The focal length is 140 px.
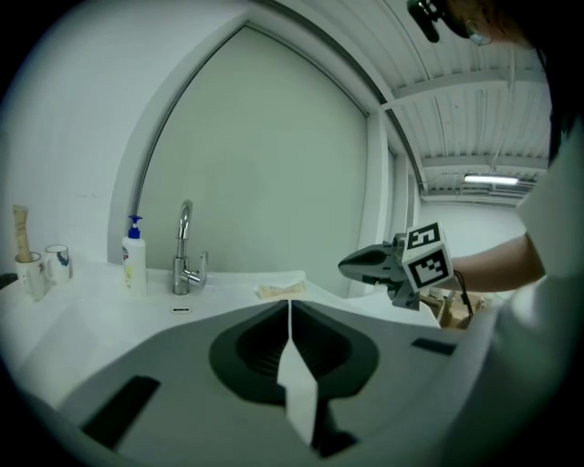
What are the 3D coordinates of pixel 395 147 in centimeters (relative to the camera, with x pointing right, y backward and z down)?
(161.7, -164.1, -135.4)

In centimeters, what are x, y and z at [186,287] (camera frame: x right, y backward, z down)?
(-30.1, -32.2, 15.5)

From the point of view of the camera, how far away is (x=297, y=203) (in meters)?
0.79

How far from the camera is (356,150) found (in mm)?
1117

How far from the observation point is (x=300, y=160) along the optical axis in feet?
2.51

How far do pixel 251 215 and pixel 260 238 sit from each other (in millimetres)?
123

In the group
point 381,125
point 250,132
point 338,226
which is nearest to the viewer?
point 250,132

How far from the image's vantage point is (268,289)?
495 mm

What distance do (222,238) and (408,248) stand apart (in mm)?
624

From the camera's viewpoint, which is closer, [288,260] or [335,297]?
[335,297]

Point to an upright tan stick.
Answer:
(20, 230)

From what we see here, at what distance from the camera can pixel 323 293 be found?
54.0cm

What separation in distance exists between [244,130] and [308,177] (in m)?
0.45

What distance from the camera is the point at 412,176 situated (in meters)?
2.17

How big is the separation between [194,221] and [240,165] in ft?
1.04

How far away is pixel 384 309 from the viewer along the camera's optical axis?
761 mm

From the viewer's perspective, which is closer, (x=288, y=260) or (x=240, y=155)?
(x=240, y=155)

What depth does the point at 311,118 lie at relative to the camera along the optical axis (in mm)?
775
